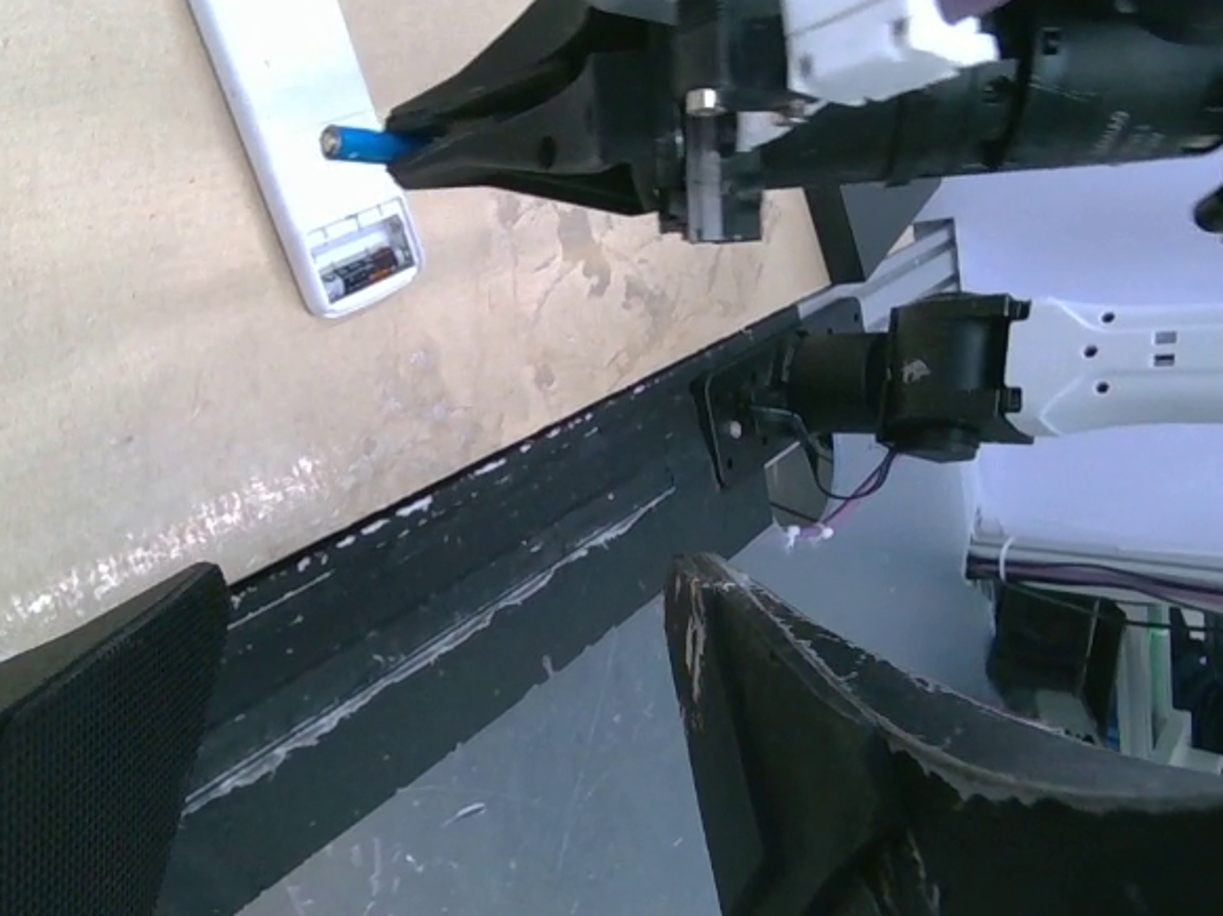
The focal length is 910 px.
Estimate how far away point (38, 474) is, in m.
0.285
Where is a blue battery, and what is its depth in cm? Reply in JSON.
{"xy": [352, 146], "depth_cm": 26.1}
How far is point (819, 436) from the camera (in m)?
0.577
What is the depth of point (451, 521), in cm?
40.1
